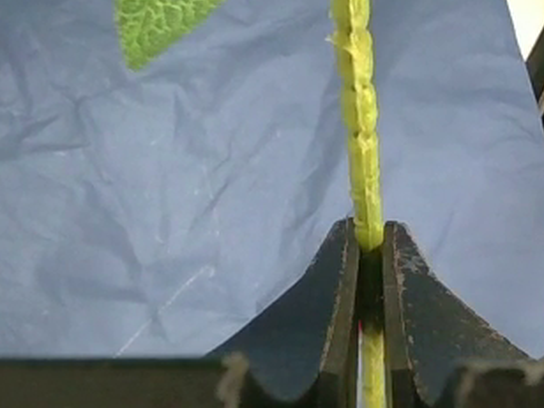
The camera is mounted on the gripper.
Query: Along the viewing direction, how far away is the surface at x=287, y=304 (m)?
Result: 0.099 meters
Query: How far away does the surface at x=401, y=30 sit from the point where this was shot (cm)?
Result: 39.6 centimeters
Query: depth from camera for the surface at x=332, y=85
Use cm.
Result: 38.5 centimeters
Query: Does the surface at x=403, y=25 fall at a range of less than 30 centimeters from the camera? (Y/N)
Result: N
